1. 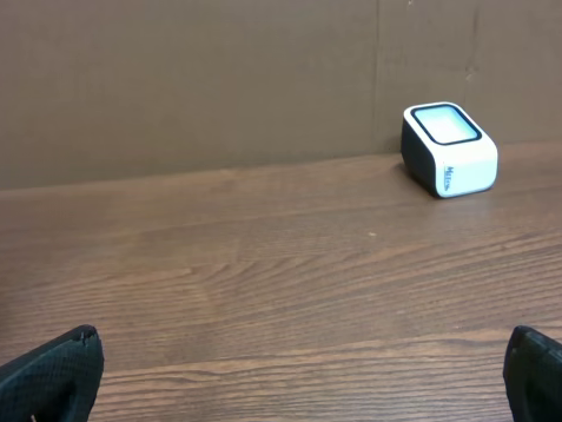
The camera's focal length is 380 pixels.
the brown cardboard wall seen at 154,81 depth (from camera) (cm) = 58.9
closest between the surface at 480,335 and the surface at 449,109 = surface at 480,335
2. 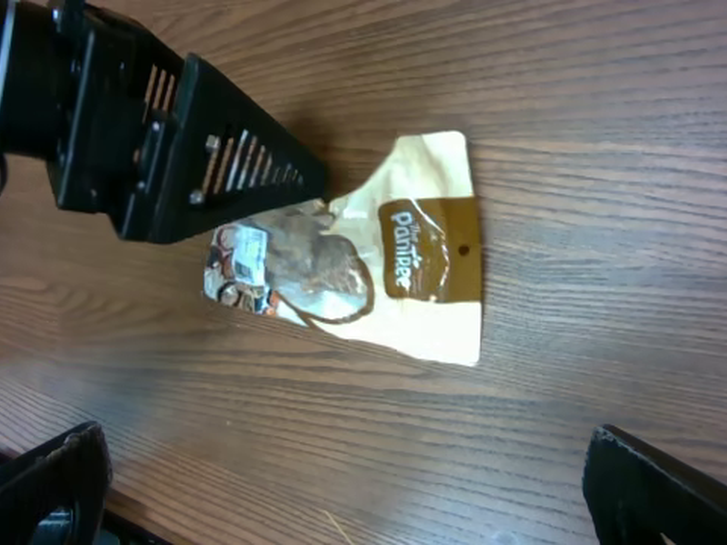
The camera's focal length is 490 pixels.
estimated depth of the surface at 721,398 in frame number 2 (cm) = 27.8
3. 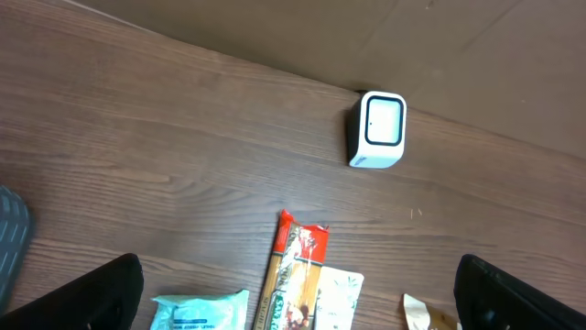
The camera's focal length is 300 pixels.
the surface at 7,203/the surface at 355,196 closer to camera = surface at 7,203
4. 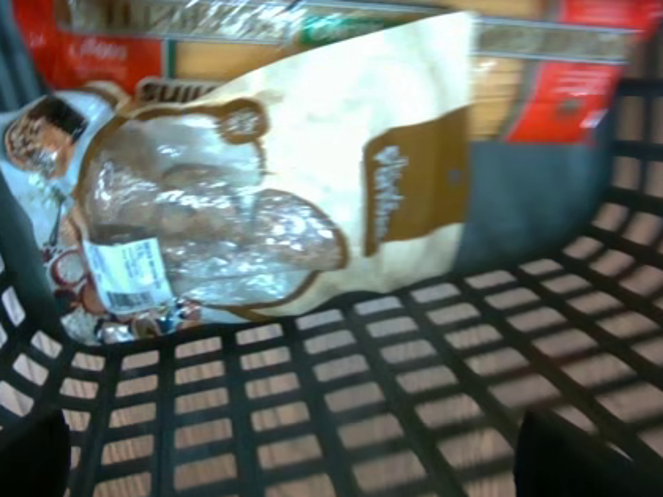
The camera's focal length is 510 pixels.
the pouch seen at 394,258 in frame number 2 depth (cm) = 33.0
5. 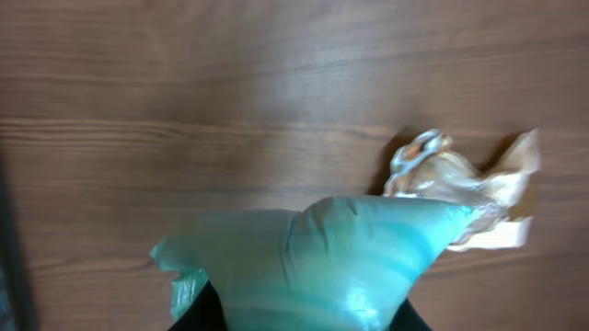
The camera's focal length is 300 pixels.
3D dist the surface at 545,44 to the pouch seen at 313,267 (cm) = 41.0
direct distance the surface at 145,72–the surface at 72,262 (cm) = 24.0
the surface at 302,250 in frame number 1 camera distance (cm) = 41.8
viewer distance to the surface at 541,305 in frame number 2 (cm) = 31.9
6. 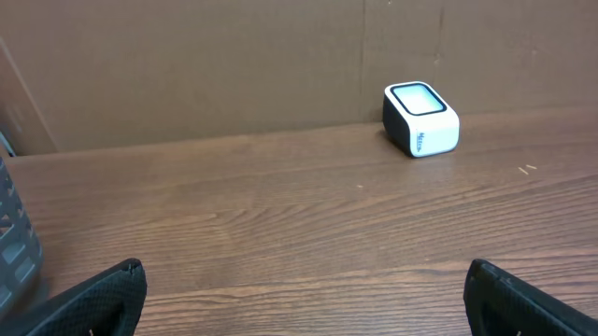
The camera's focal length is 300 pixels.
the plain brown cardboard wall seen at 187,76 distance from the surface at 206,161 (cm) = 18.3
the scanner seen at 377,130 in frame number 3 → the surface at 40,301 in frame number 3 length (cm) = 50.5
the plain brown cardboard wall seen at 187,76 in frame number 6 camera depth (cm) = 58.8
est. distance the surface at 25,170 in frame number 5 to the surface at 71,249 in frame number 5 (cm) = 10.0
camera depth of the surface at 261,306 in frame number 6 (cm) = 27.9
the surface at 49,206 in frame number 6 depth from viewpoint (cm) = 44.5
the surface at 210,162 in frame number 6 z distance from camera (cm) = 52.9
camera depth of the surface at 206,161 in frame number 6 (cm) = 53.7
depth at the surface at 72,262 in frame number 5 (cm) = 34.7
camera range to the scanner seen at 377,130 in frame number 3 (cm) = 51.9
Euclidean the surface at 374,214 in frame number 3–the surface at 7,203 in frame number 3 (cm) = 52.9
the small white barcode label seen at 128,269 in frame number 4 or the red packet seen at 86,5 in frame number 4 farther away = small white barcode label
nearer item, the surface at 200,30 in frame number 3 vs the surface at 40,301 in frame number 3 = surface at 40,301 in frame number 3
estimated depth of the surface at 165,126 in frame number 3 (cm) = 49.9
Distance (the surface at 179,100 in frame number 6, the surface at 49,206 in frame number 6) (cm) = 28.7
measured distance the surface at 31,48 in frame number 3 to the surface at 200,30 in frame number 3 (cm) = 26.9
